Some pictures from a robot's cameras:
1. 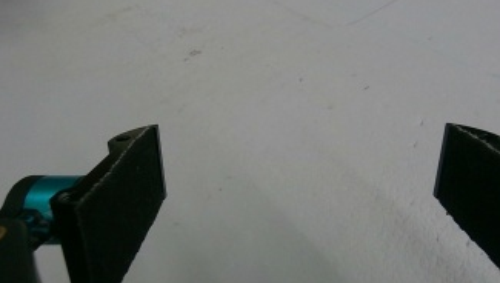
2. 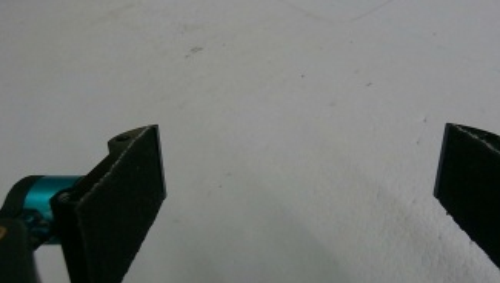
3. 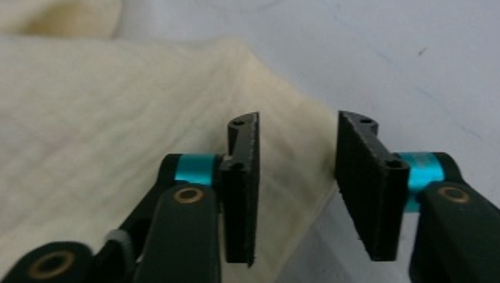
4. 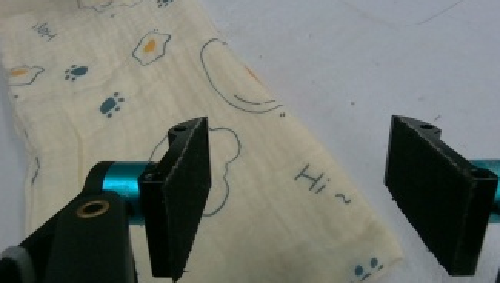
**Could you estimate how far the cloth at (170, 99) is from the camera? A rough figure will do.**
205 mm.

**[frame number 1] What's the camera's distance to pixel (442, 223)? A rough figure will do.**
156 mm.

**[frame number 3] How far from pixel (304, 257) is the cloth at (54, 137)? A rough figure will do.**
84 mm.

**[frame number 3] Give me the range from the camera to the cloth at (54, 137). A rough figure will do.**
104 mm.

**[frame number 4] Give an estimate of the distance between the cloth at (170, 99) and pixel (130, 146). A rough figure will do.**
38 mm.

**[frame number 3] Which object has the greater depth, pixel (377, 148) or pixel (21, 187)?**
Pixel (21, 187).

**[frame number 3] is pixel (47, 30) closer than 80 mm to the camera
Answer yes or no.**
No.

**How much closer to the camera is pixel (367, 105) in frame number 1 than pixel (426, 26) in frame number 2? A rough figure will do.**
50 mm.

